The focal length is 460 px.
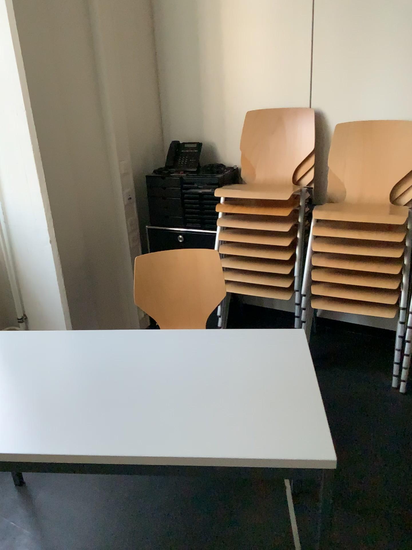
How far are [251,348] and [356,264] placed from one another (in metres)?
1.00

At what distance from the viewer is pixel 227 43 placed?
2.68m

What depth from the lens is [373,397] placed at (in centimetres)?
232

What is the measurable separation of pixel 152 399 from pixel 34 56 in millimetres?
1733

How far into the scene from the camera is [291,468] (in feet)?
3.43

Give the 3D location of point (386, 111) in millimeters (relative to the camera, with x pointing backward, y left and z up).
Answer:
(-2398, -952, 826)

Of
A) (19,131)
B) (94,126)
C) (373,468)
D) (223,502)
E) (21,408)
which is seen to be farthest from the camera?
(94,126)

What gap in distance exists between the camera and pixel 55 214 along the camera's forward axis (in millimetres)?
2359

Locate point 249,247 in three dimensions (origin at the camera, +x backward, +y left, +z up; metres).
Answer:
(-2.54, -0.24, 0.12)

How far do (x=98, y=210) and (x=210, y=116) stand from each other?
92 cm

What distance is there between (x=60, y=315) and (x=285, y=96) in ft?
5.86

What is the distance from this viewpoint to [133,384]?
4.37 ft

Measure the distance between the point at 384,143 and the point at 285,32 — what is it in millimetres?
827

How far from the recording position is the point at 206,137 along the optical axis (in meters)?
2.95

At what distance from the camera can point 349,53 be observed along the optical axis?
7.87 ft

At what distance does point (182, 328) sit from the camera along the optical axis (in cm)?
219

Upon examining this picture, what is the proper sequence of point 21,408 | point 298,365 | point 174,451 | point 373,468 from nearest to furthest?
point 174,451, point 21,408, point 298,365, point 373,468

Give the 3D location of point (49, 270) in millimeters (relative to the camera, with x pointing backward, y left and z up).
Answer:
(-2457, 839, -9)

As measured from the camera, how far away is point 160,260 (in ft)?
7.07

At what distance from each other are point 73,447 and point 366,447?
1.43 meters

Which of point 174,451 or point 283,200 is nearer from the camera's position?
point 174,451

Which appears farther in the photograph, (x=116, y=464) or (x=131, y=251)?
(x=131, y=251)

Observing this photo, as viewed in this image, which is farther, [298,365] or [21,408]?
[298,365]
